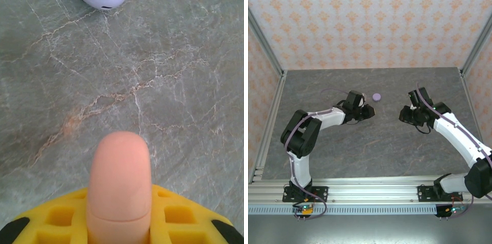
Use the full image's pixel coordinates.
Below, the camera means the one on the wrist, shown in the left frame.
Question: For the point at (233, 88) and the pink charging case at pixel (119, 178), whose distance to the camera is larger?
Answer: The point at (233, 88)

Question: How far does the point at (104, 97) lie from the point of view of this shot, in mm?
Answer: 147 millimetres

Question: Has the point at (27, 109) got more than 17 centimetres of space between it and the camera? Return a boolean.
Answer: False

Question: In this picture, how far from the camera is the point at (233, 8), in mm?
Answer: 295 millimetres

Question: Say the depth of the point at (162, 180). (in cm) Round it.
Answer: 19 centimetres

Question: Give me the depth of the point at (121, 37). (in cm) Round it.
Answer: 16 centimetres

